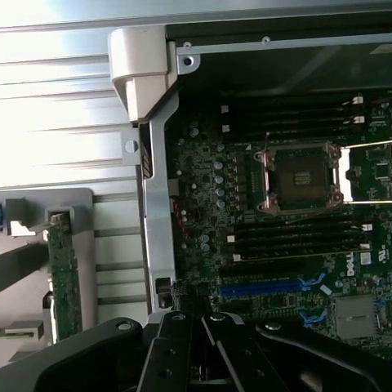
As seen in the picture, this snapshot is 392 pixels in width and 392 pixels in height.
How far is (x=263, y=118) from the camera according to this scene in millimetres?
353

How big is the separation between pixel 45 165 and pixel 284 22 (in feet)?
0.927

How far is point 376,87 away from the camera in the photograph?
1.181 feet

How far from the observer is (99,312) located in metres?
0.365

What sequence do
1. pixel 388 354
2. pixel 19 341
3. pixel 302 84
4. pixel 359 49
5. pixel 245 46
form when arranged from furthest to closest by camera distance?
pixel 388 354, pixel 19 341, pixel 302 84, pixel 359 49, pixel 245 46

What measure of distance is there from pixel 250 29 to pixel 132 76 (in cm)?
8.0

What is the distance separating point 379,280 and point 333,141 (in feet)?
0.535

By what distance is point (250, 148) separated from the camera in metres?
0.356

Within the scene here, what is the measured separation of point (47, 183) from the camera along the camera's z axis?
357mm

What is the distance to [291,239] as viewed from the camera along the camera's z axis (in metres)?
0.359

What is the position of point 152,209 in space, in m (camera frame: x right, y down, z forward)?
(-0.028, 0.009, 0.205)

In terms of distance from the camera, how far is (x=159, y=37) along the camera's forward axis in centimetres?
19.7

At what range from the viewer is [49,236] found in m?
0.275

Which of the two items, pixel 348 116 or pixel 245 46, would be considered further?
pixel 348 116

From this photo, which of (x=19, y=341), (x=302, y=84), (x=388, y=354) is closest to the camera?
(x=302, y=84)

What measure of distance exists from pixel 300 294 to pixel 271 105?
0.211 metres

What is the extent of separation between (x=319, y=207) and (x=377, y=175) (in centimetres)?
7.4

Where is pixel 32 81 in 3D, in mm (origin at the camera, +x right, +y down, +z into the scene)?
(-186, -130, 352)

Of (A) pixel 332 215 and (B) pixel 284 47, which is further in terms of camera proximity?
(A) pixel 332 215

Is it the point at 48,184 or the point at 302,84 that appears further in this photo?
the point at 48,184

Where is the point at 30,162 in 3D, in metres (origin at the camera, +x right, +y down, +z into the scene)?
(-0.189, -0.038, 0.355)

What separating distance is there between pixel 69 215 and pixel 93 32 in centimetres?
20.6

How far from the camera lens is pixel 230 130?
347mm
